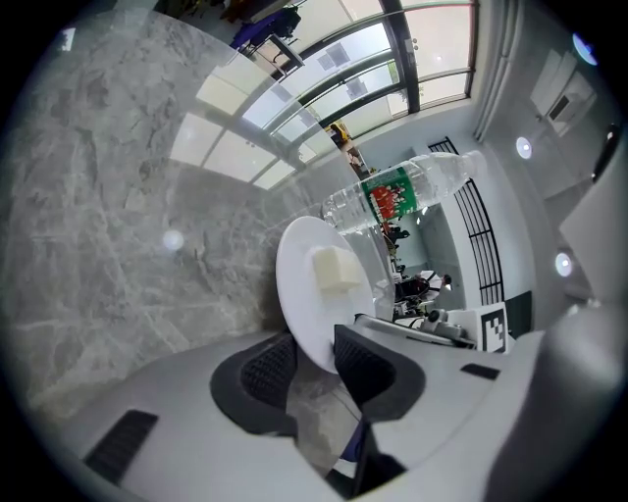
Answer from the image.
Which is closer: the spot at (269, 119), the spot at (419, 219)?
Answer:
the spot at (269, 119)
Please tell me the depth of the spot at (356, 133) as seen from the camera. A rough figure will do.
Answer:
336 cm
Find the depth of the spot at (417, 233). A rough figure will do.
Answer:
445 cm
From the camera's viewpoint, is the spot at (264, 140) closer in than the spot at (233, 319)?
Answer:
nope
how far between the spot at (356, 133) and the spot at (419, 219)
A rough figure will do.
Answer:
339 cm
Looking at this photo, what's the depth of the spot at (230, 201)? A rough figure will do.
Answer:
9 cm
Say how far the spot at (417, 233) is from the spot at (269, 119). A rough figure will do.
Answer:
555 cm
